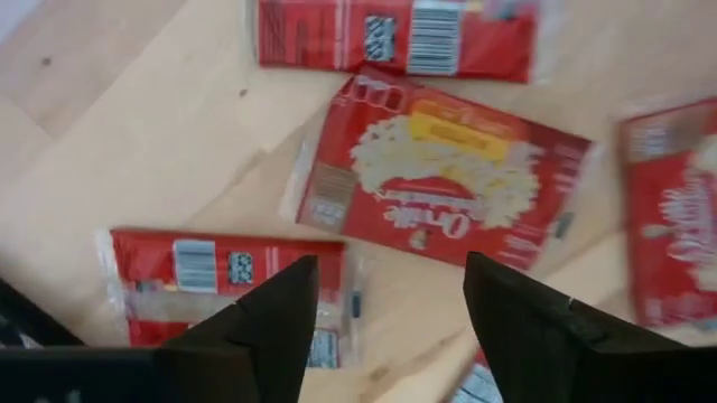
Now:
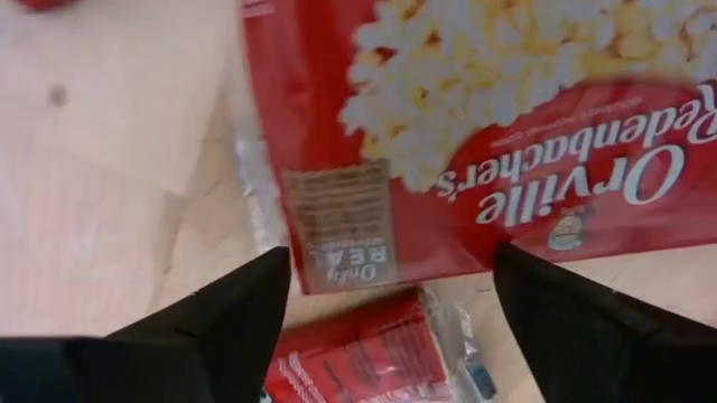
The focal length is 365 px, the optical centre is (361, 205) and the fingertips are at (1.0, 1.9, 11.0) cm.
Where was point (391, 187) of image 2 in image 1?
[356, 187]
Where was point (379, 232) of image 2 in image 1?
[343, 203]
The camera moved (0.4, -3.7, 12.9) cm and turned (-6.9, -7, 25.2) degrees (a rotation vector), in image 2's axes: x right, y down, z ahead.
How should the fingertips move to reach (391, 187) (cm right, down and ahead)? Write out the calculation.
Same point in image 1: (356, 187)
Lens distortion: small
Corrected for the turn = (356, 187) rotated by (6.9, 7, -25.2) degrees = (383, 138)
Parallax in y = 138 - 187 = -49 px
Pixels from centre = 138 - 205 = -67 px
Depth = (focal length * move down - pixels from centre * move ahead) / parallax = (365 * (-3.7) - (-67) * 12.9) / (-49) = (-1350.5 - (-864.3)) / (-49) = -486.2 / (-49) = 9.9 cm
Right of the camera = (x - centre x) * depth / focal length = (391 - 361) * 9.9 / 365 = 0.8 cm
Down from the camera = (y - centre y) * depth / focal length = (187 - 205) * 9.9 / 365 = -0.5 cm
From the fingertips = (right, down, depth) - fingertips = (0.8, -0.5, 9.9) - (1.0, 1.9, 11.0) = (-0.2, -2.4, -1.1) cm
Between the fingers? no
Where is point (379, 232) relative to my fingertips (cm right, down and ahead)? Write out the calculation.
Same point in image 1: (343, 203)
Lens distortion: small
Corrected for the turn = (343, 203) rotated by (6.9, 7, -25.2) degrees = (378, 158)
Parallax in y = 158 - 232 = -74 px
Pixels from centre = 158 - 205 = -47 px
Depth = (focal length * move down - pixels from centre * move ahead) / parallax = (365 * (-3.7) - (-47) * 12.9) / (-74) = (-1350.5 - (-606.3)) / (-74) = -744.2 / (-74) = 10.1 cm
Right of the camera = (x - centre x) * depth / focal length = (379 - 361) * 10.1 / 365 = 0.5 cm
Down from the camera = (y - centre y) * depth / focal length = (232 - 205) * 10.1 / 365 = 0.7 cm
From the fingertips = (right, down, depth) - fingertips = (0.5, 0.7, 10.1) - (1.0, 1.9, 11.0) = (-0.5, -1.2, -0.9) cm
Between the fingers? maybe
